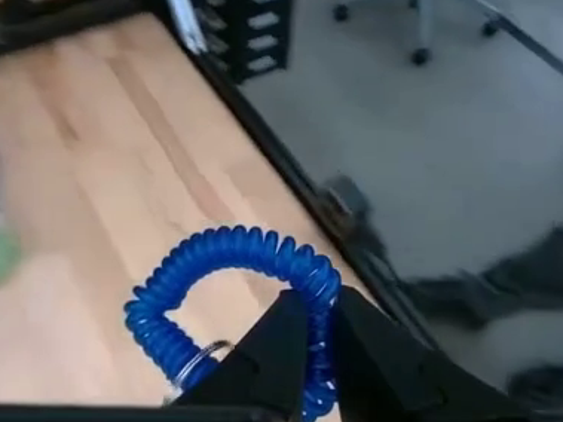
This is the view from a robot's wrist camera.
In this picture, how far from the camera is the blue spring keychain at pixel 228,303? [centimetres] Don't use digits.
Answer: forty-five centimetres
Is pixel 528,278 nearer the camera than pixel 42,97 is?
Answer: nope
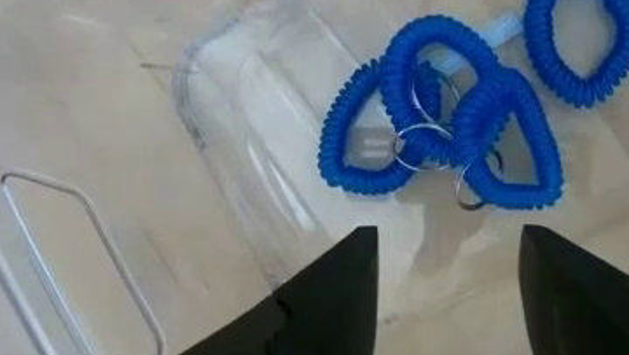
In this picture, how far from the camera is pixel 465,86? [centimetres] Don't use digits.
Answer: twenty-one centimetres
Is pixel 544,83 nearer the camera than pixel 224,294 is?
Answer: yep
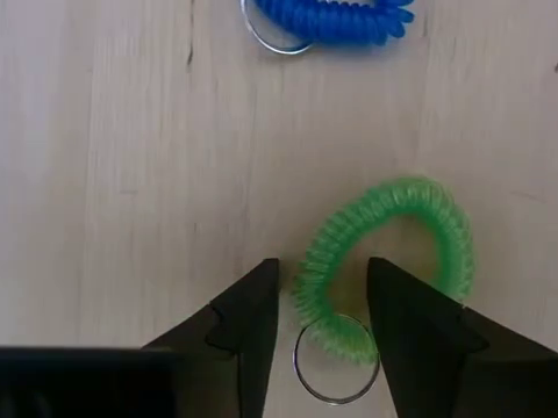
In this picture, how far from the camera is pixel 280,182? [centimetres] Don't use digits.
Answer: ten centimetres
